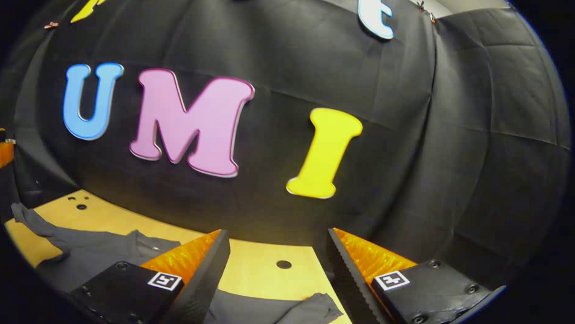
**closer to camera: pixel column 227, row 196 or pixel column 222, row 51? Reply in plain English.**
Of the two, pixel column 227, row 196 and pixel column 222, row 51, the one nearest the camera is pixel column 222, row 51.

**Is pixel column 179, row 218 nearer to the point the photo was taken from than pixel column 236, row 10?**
no

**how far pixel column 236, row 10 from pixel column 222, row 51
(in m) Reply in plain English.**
Measured in 3D, the distance from pixel column 236, row 10 to pixel column 222, row 51 is 0.180 m.

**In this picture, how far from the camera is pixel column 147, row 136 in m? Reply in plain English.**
Looking through the camera, pixel column 147, row 136 is about 0.471 m away.

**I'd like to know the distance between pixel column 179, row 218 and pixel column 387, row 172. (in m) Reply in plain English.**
The estimated distance from pixel column 387, row 172 to pixel column 179, row 218 is 0.772 m.

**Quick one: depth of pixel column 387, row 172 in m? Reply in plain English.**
The camera depth at pixel column 387, row 172 is 0.647 m.

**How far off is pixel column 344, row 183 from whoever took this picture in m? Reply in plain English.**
The range from the camera to pixel column 344, row 183 is 0.627 m.

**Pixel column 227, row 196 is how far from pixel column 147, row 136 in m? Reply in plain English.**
A string stretched from pixel column 147, row 136 to pixel column 227, row 196 would measure 0.327 m.

